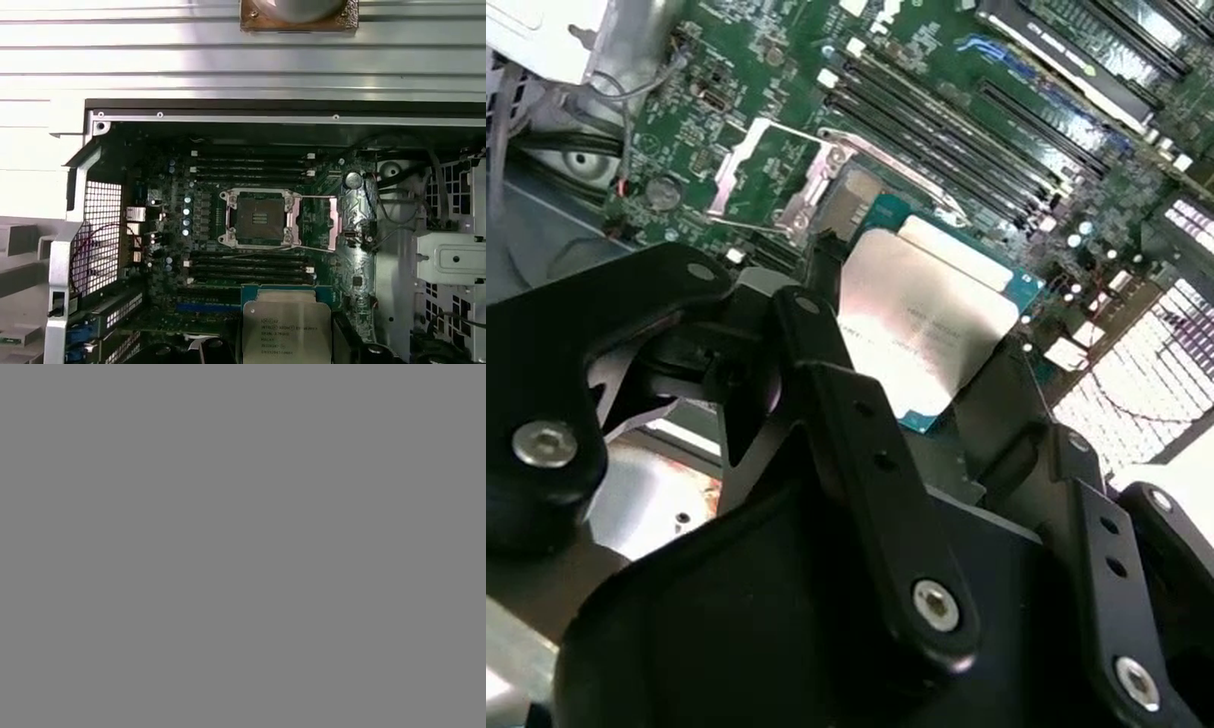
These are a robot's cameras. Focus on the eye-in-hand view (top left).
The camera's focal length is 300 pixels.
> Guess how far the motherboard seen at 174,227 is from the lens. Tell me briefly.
Approximately 381 millimetres.
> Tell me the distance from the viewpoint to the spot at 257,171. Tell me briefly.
Roughly 376 millimetres.
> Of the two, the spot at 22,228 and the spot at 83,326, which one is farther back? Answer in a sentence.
The spot at 22,228 is deeper.
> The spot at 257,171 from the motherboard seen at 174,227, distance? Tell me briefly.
Approximately 126 millimetres.
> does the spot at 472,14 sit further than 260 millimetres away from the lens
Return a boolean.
True
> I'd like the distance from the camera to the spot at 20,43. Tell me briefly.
Looks like 436 millimetres.
